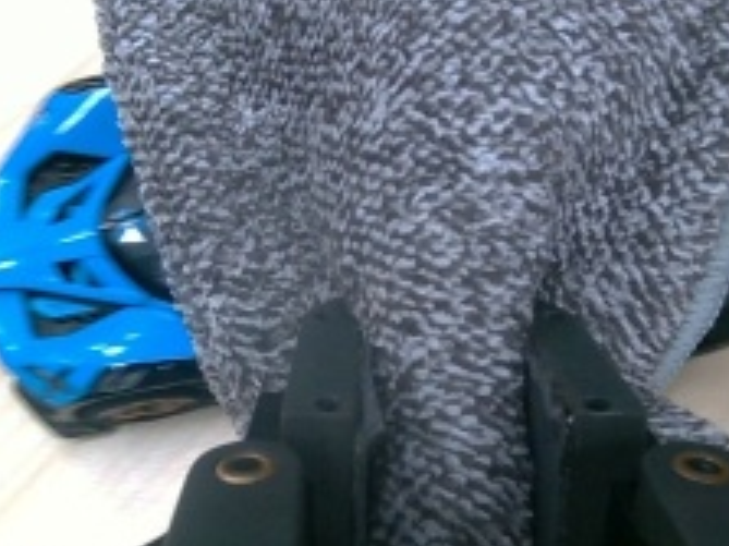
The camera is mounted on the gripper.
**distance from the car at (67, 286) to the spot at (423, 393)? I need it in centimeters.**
8.2 centimeters

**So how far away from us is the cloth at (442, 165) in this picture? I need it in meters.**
0.083 meters

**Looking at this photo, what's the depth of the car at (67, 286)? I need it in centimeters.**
13.2 centimeters

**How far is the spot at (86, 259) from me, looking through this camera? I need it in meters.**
0.133 meters

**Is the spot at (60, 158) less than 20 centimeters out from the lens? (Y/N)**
Y

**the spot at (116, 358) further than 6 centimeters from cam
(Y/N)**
Y

